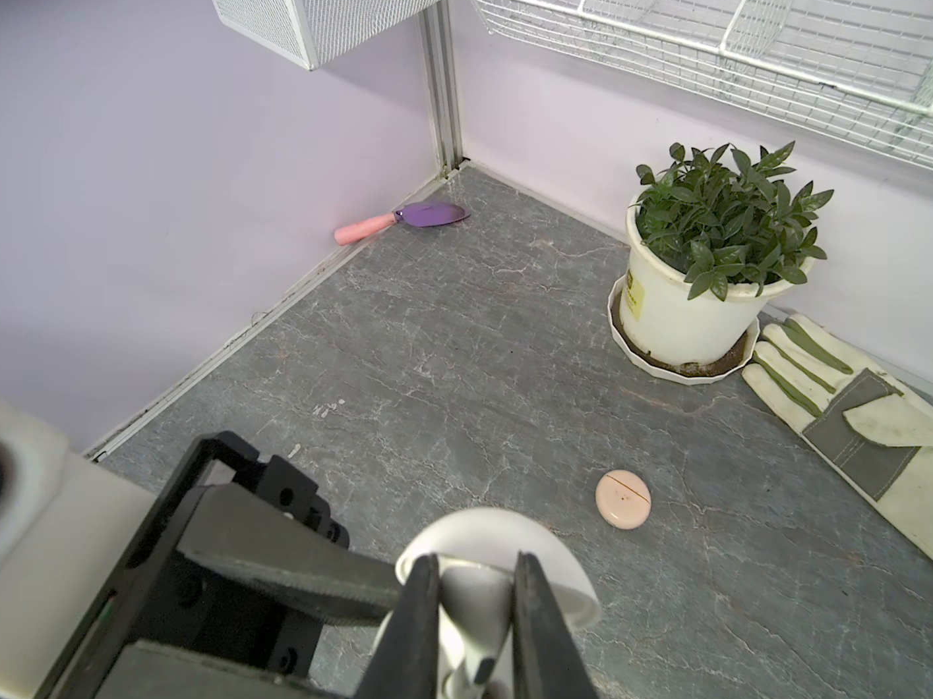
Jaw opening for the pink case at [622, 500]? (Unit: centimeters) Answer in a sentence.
To fit around the pink case at [622, 500], the fingers should spread 5.0 cm.

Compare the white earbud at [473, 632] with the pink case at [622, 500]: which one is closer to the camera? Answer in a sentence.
The white earbud at [473, 632] and the pink case at [622, 500] differ in depth, and the closer of them is the white earbud.

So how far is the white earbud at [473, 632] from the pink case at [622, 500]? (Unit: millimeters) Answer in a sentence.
The vector from the white earbud at [473, 632] to the pink case at [622, 500] has a length of 360 mm.

